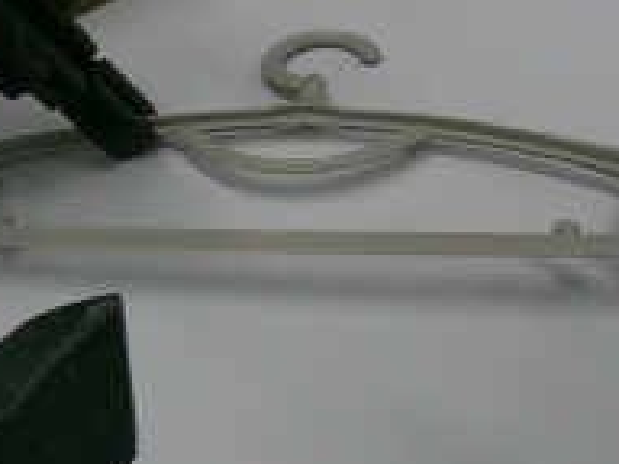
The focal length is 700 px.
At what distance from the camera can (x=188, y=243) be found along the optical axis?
0.935 ft

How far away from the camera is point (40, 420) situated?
71 millimetres

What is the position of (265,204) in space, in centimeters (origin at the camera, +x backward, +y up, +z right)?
(-31.1, 1.2, -1.8)

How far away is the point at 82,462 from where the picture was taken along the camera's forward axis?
7.8 cm

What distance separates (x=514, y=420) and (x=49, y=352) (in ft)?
0.587

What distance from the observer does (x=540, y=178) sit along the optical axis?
302mm

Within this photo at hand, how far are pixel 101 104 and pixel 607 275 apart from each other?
9.04 inches

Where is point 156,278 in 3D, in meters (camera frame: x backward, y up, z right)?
(-0.287, -0.019, -0.060)

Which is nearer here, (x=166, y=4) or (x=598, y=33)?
(x=598, y=33)

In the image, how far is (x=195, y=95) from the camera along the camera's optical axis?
1.245 feet

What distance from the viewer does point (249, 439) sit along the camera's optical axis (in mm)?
228

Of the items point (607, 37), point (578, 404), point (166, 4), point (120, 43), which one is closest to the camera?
point (578, 404)

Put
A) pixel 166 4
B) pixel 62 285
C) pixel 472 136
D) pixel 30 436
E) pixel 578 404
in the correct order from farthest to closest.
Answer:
pixel 166 4 > pixel 472 136 > pixel 62 285 > pixel 578 404 > pixel 30 436

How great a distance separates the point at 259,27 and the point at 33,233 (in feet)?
0.638

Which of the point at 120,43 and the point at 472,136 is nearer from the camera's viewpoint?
the point at 472,136

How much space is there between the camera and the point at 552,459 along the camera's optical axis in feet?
0.684

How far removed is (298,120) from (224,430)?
0.165 meters

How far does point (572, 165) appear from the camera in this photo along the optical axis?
1.002ft

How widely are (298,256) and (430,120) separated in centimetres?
9.7

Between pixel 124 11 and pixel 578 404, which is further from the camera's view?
pixel 124 11

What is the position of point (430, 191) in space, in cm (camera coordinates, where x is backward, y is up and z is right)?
(-30.4, 1.7, 5.3)

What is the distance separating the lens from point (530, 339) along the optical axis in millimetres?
242

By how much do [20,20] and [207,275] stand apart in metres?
0.128
